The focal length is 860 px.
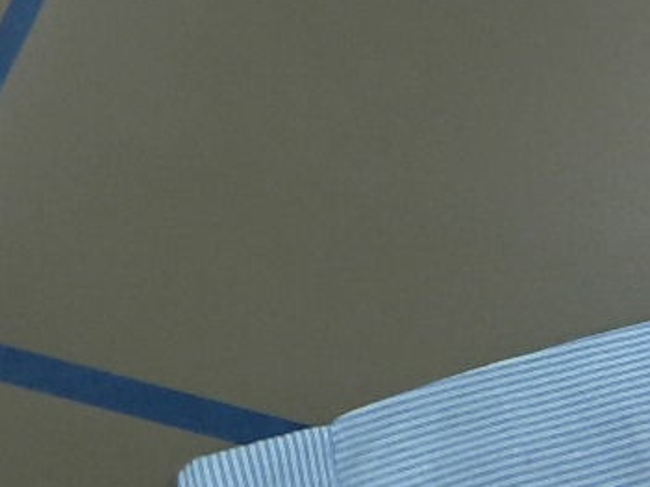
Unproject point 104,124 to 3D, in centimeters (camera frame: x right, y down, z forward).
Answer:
(-6.9, -3.7, 27.3)

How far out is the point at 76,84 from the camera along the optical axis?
0.278m

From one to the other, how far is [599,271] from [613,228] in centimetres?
1.7

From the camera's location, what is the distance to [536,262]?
273mm

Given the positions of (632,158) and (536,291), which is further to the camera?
(632,158)

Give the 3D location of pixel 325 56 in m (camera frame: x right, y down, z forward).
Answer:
(0.000, -0.064, 0.293)

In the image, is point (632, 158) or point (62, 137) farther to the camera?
point (632, 158)

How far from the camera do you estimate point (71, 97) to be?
0.904 ft

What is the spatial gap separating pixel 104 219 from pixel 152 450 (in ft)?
0.231

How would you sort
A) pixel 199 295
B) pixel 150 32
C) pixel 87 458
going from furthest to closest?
pixel 150 32 > pixel 199 295 > pixel 87 458

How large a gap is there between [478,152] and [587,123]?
0.043 meters

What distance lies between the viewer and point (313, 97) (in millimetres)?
286

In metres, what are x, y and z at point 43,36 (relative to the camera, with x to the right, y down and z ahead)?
(-0.092, -0.068, 0.283)

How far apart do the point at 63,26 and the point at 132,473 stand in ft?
0.480

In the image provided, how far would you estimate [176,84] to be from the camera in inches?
11.10

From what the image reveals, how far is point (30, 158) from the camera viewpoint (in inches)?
10.47

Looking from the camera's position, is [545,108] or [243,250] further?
[545,108]

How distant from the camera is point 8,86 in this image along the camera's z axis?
0.274 meters

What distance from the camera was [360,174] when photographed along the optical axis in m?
0.277

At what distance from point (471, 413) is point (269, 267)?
74 millimetres

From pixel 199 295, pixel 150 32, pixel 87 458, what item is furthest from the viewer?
pixel 150 32

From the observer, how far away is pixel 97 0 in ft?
0.953

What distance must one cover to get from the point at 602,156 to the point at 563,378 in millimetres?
81
